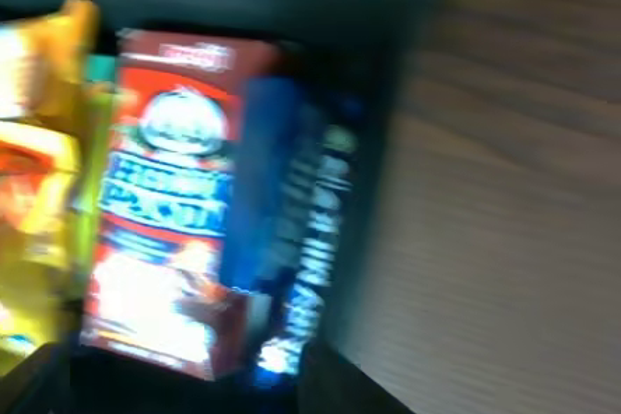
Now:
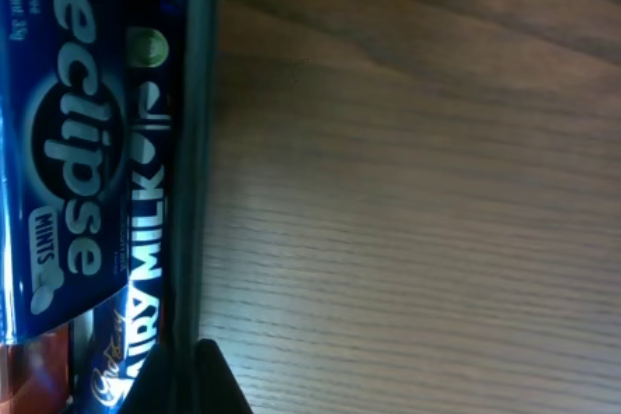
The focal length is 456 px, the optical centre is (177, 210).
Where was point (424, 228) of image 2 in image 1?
[536, 285]
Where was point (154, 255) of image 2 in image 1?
[326, 270]
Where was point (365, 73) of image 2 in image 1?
[491, 164]
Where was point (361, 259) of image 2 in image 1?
[480, 303]
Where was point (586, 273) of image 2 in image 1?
out of view
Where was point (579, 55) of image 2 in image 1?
out of view
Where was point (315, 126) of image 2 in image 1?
[448, 198]
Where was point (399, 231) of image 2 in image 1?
[513, 284]
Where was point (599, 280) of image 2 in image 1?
out of view
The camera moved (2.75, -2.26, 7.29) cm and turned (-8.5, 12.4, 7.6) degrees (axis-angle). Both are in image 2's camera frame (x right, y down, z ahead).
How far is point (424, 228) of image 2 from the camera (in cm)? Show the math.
Same point in image 1: (536, 285)
Lens distortion: small
Corrected for the turn = (536, 285) rotated by (8.5, -12.4, -7.6) degrees = (398, 176)
Shift in y = 176 - 228 = -52 px
Pixels from centre = 176 - 210 = -34 px
Depth = (focal length * move down - pixels from centre * move ahead) / shift = (456 * (-2.26) - (-34) * 7.29) / (-52) = (-1030.56 - (-247.86)) / (-52) = -782.7 / (-52) = 15.1 cm
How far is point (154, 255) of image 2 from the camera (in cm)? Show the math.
Same point in image 1: (326, 270)
Lens distortion: small
Corrected for the turn = (326, 270) rotated by (8.5, -12.4, -7.6) degrees = (224, 188)
Shift in x = 224 - 154 = 70 px
Pixels from centre = 224 - 177 = 47 px
Depth = (focal length * move right - pixels from centre * move ahead) / shift = (456 * 2.75 - 47 * 7.29) / 70 = (1254 - 342.63) / 70 = 911.37 / 70 = 13.0 cm
